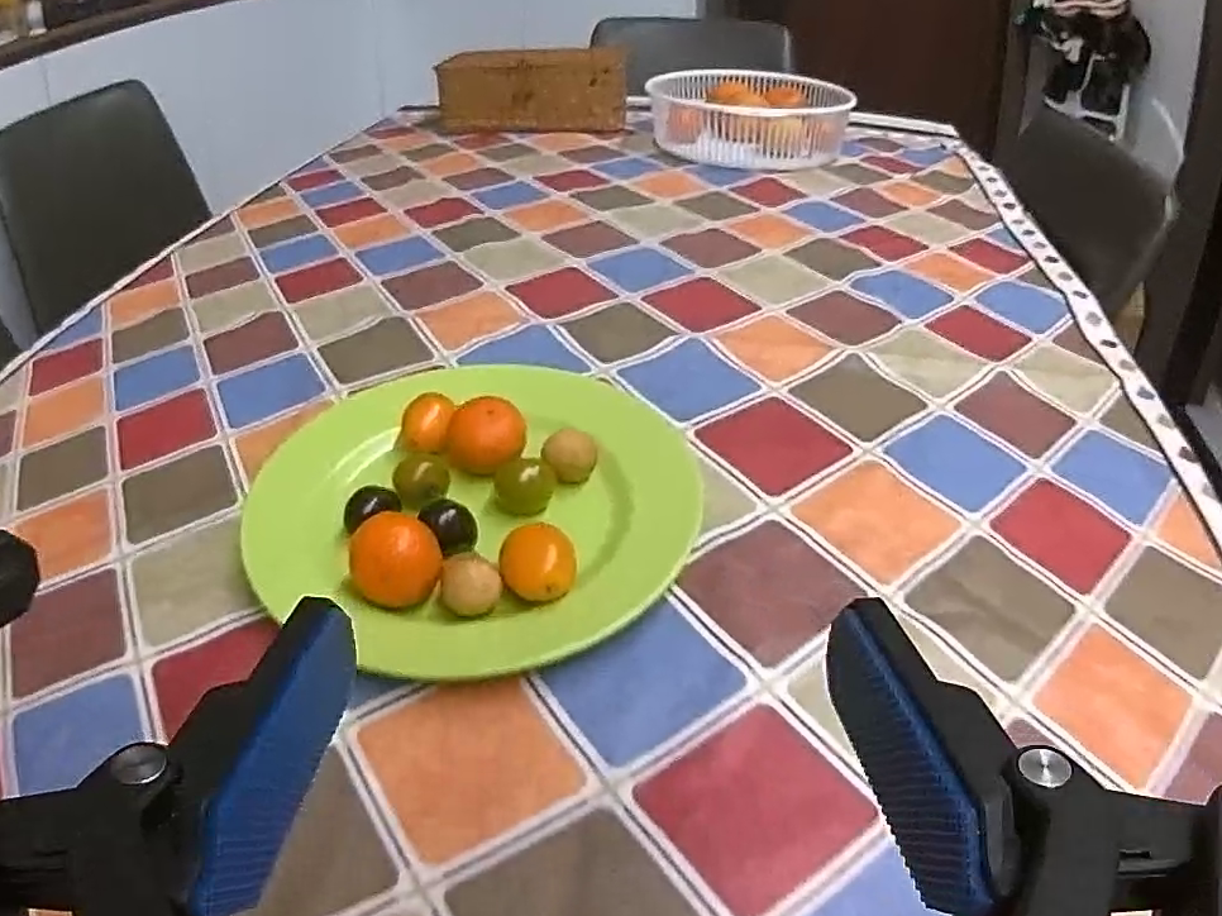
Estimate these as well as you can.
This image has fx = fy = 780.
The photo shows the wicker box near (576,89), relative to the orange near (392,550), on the right.
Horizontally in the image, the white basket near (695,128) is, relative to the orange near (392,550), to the right.
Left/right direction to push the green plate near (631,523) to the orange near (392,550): left.
